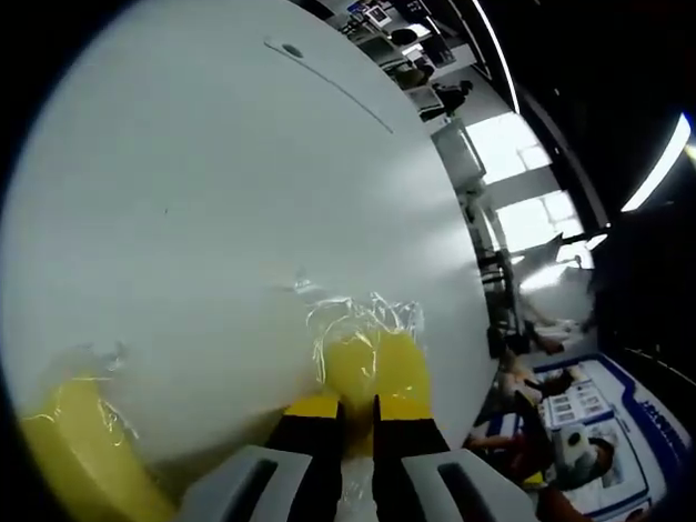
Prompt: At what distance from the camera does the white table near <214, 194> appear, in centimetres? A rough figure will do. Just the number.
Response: 11

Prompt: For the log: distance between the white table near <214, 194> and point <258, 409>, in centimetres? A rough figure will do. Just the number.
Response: 12

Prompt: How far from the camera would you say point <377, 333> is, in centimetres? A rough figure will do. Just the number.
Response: 13

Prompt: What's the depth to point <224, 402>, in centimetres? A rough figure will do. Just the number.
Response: 8

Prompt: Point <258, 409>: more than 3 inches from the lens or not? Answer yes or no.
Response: Yes.

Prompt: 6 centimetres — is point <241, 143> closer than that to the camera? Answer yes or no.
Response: No.

